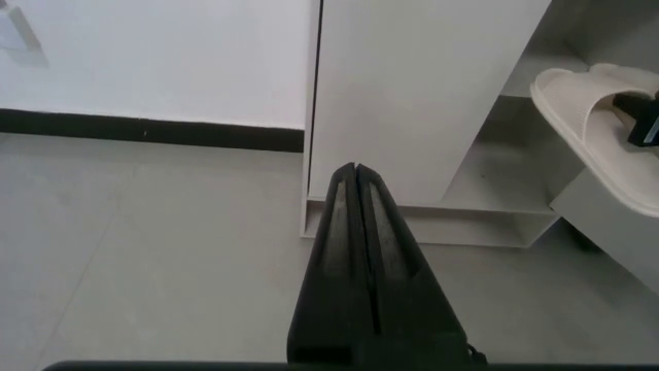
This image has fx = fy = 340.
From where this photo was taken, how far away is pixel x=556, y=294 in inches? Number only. 26.9
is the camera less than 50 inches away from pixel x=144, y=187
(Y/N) Y
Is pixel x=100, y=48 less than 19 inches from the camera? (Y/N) N
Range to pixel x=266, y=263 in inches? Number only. 25.5
